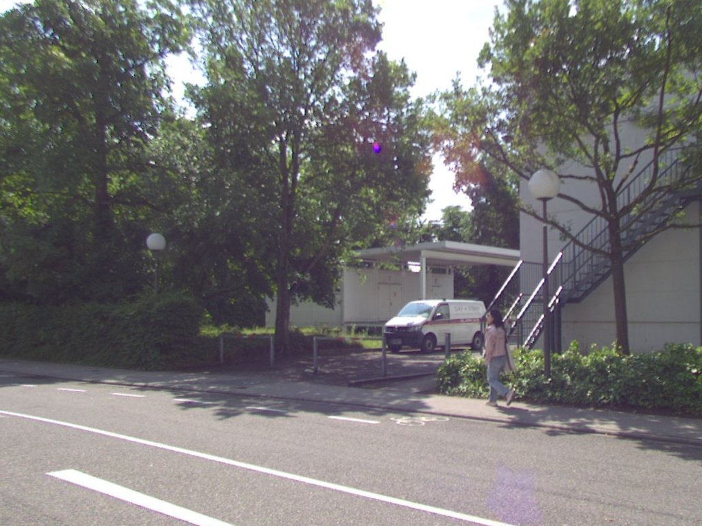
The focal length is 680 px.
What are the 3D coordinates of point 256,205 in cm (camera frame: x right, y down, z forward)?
(-248, -148, 1846)

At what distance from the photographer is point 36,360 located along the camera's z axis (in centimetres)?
2529

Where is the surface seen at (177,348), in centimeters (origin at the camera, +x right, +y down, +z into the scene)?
(-490, 238, 1962)

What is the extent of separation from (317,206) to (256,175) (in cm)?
494

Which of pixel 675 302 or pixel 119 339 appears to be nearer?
pixel 675 302

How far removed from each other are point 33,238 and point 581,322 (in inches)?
728

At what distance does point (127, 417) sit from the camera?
10580mm

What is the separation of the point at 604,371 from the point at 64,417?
8631 mm

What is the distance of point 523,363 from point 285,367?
33.6ft

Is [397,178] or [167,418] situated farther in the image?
[397,178]

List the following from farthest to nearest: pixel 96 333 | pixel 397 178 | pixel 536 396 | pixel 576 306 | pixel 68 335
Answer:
pixel 68 335 → pixel 96 333 → pixel 397 178 → pixel 576 306 → pixel 536 396

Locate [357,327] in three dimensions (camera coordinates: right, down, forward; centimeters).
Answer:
(43, 342, 3650)

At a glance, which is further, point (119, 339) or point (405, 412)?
point (119, 339)

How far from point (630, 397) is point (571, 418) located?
1339mm

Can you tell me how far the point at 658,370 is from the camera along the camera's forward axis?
33.4 ft

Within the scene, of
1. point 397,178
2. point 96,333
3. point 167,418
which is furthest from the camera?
point 96,333

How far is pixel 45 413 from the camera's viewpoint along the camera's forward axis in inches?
446

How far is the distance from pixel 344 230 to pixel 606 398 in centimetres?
1404

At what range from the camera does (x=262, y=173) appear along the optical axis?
76.7 ft

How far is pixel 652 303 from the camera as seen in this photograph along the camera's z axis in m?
16.6

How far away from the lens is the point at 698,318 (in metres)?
15.7

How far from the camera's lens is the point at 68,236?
80.0 feet

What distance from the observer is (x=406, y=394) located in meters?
13.1
